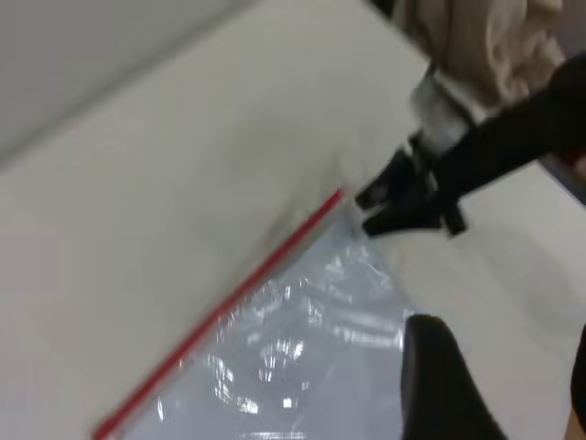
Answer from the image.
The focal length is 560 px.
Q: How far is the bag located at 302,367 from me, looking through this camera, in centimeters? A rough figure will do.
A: The bag located at 302,367 sits about 52 cm away.
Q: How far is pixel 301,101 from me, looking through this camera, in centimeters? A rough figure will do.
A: Pixel 301,101 sits about 66 cm away.
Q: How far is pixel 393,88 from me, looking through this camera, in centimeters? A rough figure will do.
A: Pixel 393,88 sits about 75 cm away.
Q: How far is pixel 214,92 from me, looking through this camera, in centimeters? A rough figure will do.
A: Pixel 214,92 sits about 61 cm away.
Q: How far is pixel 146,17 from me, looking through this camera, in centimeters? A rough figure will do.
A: Pixel 146,17 sits about 52 cm away.
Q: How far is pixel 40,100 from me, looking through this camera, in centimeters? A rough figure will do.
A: Pixel 40,100 sits about 48 cm away.
